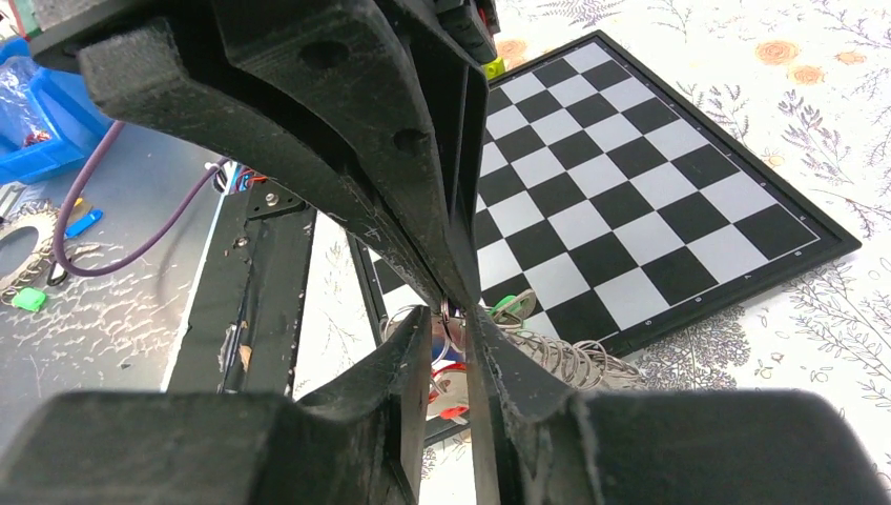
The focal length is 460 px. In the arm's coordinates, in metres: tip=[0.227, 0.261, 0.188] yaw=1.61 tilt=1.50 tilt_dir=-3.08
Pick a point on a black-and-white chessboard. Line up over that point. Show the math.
Black-and-white chessboard: pixel (641, 221)
Where the gripper would land: (447, 313)
Gap right in the image ≈ 0.102 m
Gap up in the image ≈ 0.144 m
Image right, in the arm's axes = (cos(yaw), sin(yaw)) = (cos(1.61), sin(1.61)) = (-0.039, 0.999)
Image up, in the arm's axes = (-sin(yaw), cos(yaw)) = (-0.999, -0.039)
Move = gap right * image right + gap up * image up = 0.102 * (-0.039, 0.999) + 0.144 * (-0.999, -0.039) = (-0.148, 0.096) m
Goal = tip + move = (0.227, 0.261) + (-0.148, 0.096) = (0.079, 0.357) m
Length of the move = sqrt((-0.148)^2 + 0.096^2) = 0.176 m
Lined up already (within 0.02 m)? 0.176 >= 0.02, so no
